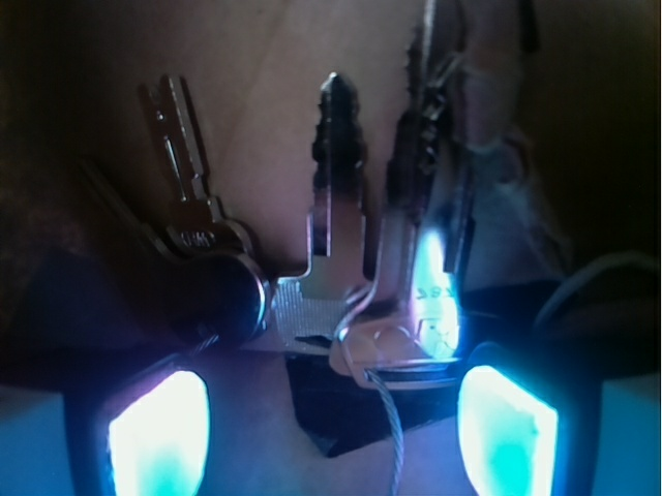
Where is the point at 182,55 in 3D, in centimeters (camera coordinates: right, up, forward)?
(-2.2, 3.4, 5.6)

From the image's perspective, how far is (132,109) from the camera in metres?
0.06

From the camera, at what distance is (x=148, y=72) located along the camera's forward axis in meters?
0.06

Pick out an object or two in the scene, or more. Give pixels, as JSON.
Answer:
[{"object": "thin wire ring", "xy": [396, 438]}, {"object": "silver keys", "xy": [332, 257]}]

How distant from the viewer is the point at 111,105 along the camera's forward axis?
0.213ft

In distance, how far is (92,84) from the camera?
0.06 m

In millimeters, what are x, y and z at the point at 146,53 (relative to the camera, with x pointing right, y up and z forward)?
(-30, 35, 57)

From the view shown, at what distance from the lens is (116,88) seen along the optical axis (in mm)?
63

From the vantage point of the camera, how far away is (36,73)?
65 mm

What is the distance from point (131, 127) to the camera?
66 mm

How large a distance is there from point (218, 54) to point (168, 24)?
0.033 feet

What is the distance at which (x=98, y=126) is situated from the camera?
68 millimetres
